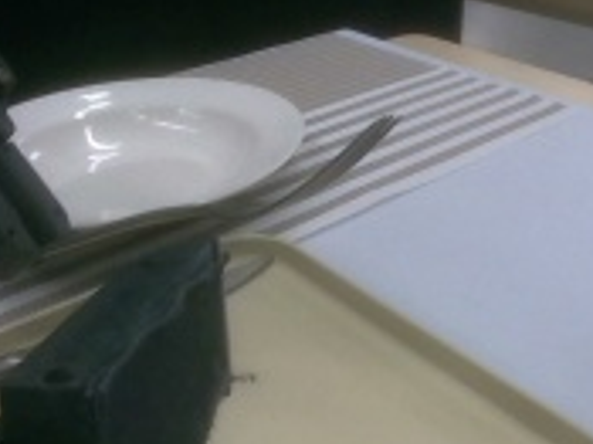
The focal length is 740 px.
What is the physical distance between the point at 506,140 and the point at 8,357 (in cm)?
33.5

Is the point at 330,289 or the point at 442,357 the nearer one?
the point at 442,357

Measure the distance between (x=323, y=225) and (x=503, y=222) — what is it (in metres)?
0.102

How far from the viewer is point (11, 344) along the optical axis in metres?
0.337

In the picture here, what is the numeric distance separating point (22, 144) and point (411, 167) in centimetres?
24.2

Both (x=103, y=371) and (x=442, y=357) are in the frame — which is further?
(x=442, y=357)

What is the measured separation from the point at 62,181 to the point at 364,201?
0.183 metres

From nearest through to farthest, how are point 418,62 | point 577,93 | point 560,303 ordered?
point 560,303
point 577,93
point 418,62

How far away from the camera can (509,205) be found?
42.4 centimetres

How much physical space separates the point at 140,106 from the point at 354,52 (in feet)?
0.793

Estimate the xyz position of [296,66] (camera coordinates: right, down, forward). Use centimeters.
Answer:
(0.3, -13.8, 66.4)

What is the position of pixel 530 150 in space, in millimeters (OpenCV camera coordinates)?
(160, -49, 485)

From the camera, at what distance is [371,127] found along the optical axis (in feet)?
1.743

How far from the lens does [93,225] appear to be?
0.413 meters

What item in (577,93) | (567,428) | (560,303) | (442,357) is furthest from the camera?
(577,93)

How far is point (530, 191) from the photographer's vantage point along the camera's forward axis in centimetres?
43.6

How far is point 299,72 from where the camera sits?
2.119 feet

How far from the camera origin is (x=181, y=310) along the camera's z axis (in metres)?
0.081

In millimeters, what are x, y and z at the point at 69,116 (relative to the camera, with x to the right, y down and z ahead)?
(-144, -68, 512)

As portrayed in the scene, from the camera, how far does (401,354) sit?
312 mm

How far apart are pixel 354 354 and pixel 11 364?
143 millimetres

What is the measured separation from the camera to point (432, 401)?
0.286 metres
